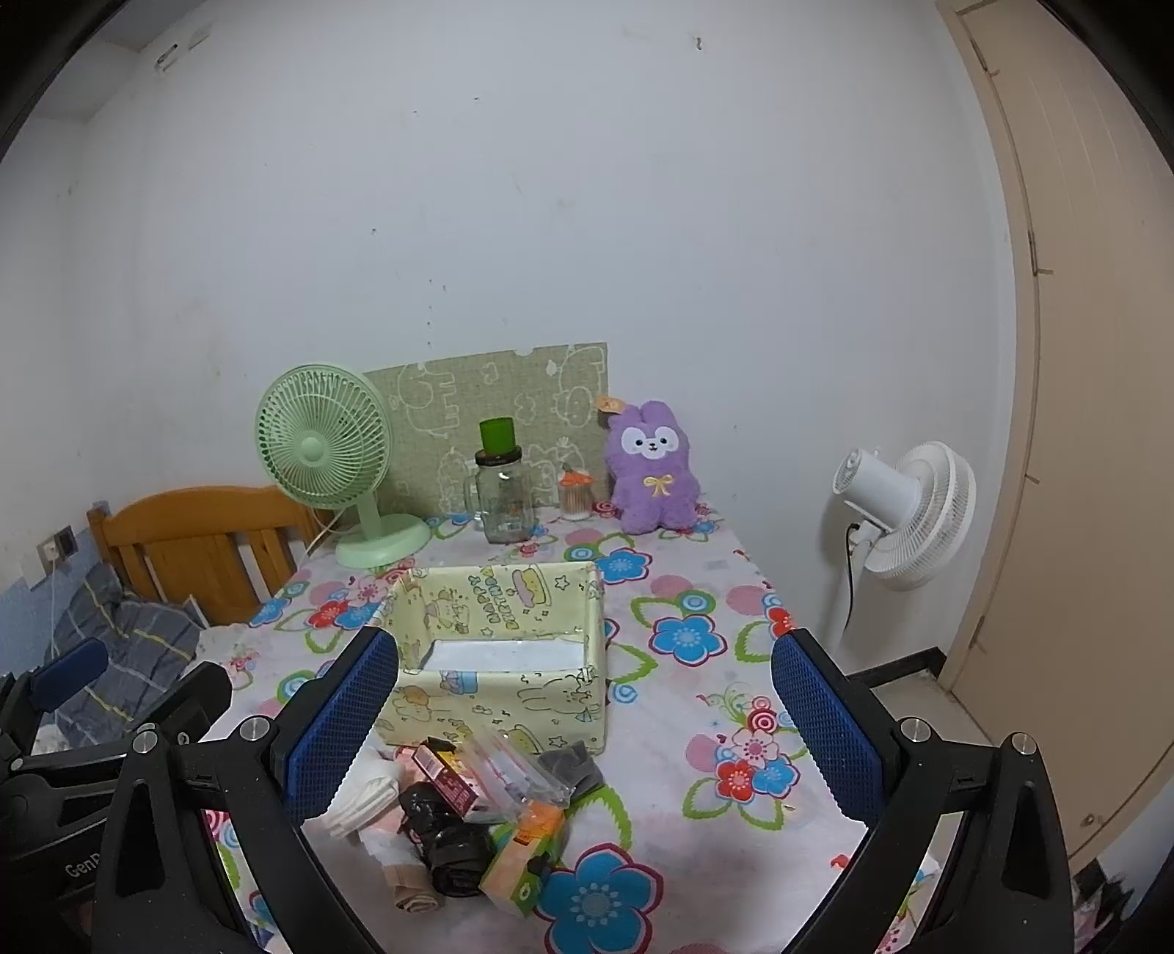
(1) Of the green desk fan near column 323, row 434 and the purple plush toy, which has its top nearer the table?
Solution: purple plush toy
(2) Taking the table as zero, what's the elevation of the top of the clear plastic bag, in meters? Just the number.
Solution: 0.072
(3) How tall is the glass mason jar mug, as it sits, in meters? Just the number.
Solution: 0.132
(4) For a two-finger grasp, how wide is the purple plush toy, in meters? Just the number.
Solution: 0.120
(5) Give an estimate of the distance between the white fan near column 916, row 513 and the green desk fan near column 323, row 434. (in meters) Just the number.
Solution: 0.932
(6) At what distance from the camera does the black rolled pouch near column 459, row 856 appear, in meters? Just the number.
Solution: 0.203
